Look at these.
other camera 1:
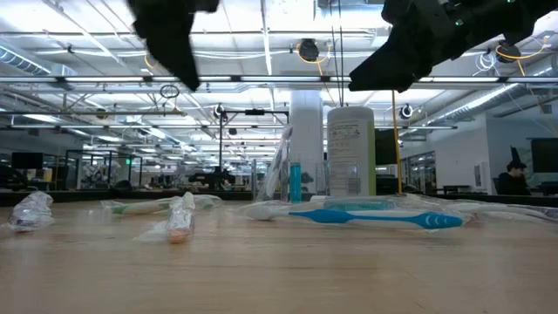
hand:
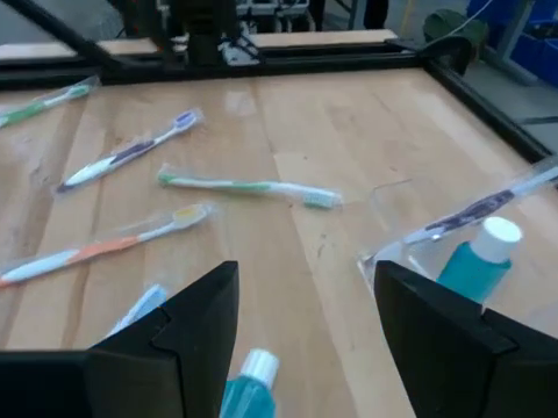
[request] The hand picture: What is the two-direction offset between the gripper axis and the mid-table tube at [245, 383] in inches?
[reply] left by 1.0, down by 5.0
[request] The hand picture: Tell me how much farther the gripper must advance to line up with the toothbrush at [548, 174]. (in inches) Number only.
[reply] 5.0
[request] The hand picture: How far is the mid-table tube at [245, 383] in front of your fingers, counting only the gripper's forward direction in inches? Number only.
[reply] 3.3
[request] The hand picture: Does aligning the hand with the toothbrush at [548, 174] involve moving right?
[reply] Yes.
